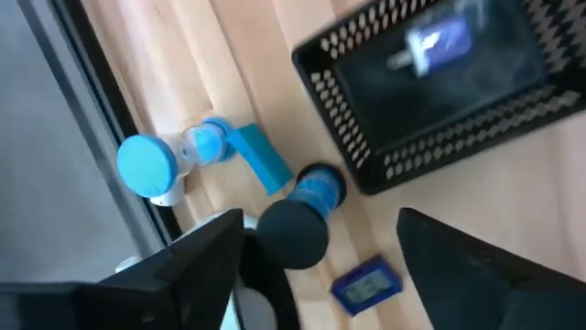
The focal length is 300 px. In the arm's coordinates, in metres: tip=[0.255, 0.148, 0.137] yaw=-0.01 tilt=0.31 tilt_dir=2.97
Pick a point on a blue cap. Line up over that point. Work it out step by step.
Blue cap: at (147, 161)
Spot straight below the gripper: (358, 148)
Offset right in the picture ≈ -0.129 m
Offset up in the picture ≈ -0.002 m
Picture right, in the arm's axes = (cos(yaw), sin(yaw)) = (cos(-0.01), sin(-0.01)) = (1.000, -0.010)
Picture up, in the arm's axes = (-sin(yaw), cos(yaw)) = (0.010, 1.000)
Move = offset right × picture right + offset up × picture up = -0.129 × (1.000, -0.010) + (-0.002) × (0.010, 1.000) = (-0.129, -0.001) m
Goal = tip + move = (0.255, 0.148) + (-0.129, -0.001) = (0.126, 0.147) m
Length of the move = √((-0.129)² + (-0.001)²) = 0.129 m
Lined up to begin with (within 0.02 m)? 0.129 ≥ 0.02, so no
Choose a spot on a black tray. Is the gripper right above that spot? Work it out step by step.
Black tray: at (456, 119)
Spot straight below the gripper: (358, 148)
Offset right in the picture ≈ 0.068 m
Offset up in the picture ≈ 0.020 m
Picture right, in the arm's axes = (cos(yaw), sin(yaw)) = (cos(-0.01), sin(-0.01)) = (1.000, -0.010)
Picture up, in the arm's axes = (-sin(yaw), cos(yaw)) = (0.010, 1.000)
Move = offset right × picture right + offset up × picture up = 0.068 × (1.000, -0.010) + 0.020 × (0.010, 1.000) = (0.068, 0.019) m
Goal = tip + move = (0.255, 0.148) + (0.068, 0.019) = (0.323, 0.167) m
Length of the move = √(0.068² + 0.019²) = 0.071 m
Lined up (within 0.02 m)? 0.071 ≥ 0.02, so no
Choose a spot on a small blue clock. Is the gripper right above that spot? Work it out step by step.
Small blue clock: at (369, 284)
Spot straight below the gripper: (358, 148)
Offset right in the picture ≈ 0.015 m
Offset up in the picture ≈ -0.132 m
Picture right, in the arm's axes = (cos(yaw), sin(yaw)) = (cos(-0.01), sin(-0.01)) = (1.000, -0.010)
Picture up, in the arm's axes = (-sin(yaw), cos(yaw)) = (0.010, 1.000)
Move = offset right × picture right + offset up × picture up = 0.015 × (1.000, -0.010) + (-0.132) × (0.010, 1.000) = (0.014, -0.132) m
Goal = tip + move = (0.255, 0.148) + (0.014, -0.132) = (0.269, 0.016) m
Length of the move = √(0.014² + (-0.132)²) = 0.133 m
Lined up (within 0.02 m)? 0.133 ≥ 0.02, so no
